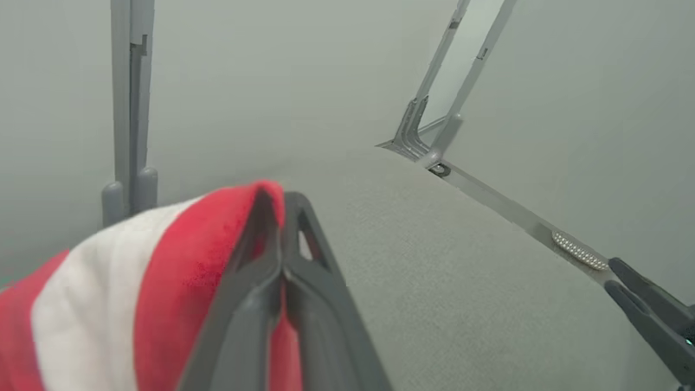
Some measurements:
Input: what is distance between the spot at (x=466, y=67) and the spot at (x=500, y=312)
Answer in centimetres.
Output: about 77.4 cm
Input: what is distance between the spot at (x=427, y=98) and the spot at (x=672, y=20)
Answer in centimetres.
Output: about 56.1 cm
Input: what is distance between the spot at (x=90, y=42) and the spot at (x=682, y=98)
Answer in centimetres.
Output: about 109.1 cm
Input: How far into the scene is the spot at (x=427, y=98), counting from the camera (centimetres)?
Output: about 125.2 cm
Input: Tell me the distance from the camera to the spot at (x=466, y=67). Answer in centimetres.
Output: about 114.9 cm
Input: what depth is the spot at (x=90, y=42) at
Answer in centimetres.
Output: about 52.2 cm
